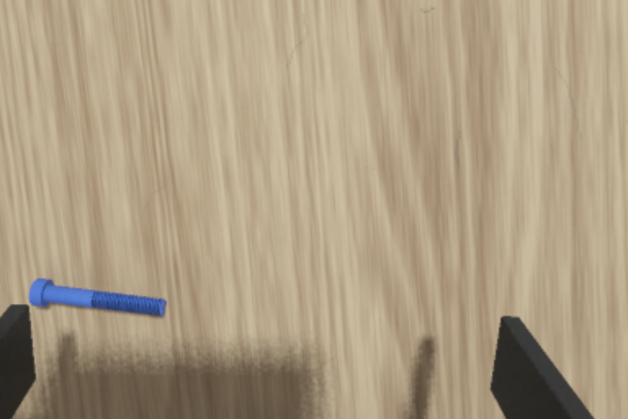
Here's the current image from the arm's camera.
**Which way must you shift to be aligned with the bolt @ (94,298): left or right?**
left

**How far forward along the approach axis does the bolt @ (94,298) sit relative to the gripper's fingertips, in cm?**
4.3 cm

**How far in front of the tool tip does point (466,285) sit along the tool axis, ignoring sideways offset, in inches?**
1.5 in

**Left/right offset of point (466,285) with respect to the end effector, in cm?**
right: 5.3 cm

